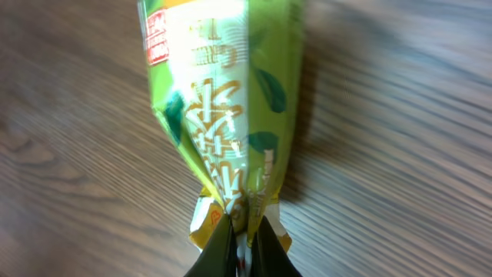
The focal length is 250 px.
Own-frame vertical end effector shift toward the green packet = up
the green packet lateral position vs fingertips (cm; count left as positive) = +0.7
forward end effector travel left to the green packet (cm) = 1.4
